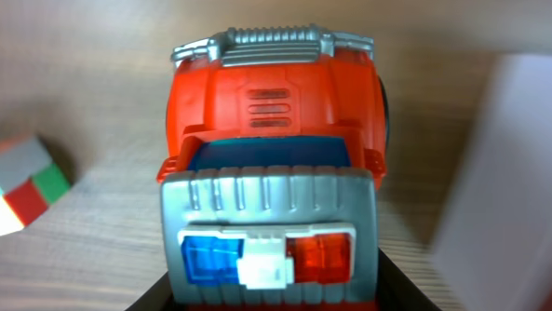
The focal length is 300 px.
what is distance between the surface at <119, 0> and the surface at <524, 8>
Approx. 25.8 centimeters
What's the front-to-back distance from the surface at <262, 203> to the surface at <524, 8>, relative to the camera?
Approx. 13.0 centimeters
camera to the surface at <119, 0> distance pls
Approx. 18.2 centimeters
Let me check the distance from the surface at <102, 1> to the surface at <318, 94>.
Approx. 17.5 centimeters
What's the range from the camera to the surface at <217, 277>?
Approx. 6.3 centimeters
Is the surface at <102, 1> in excess of 40 centimeters from the lens?
No
Distance of the surface at <349, 111> from the lens?
Approx. 7.6 centimeters
The surface at <318, 94> is how far from the camera?
Approx. 7.4 centimeters
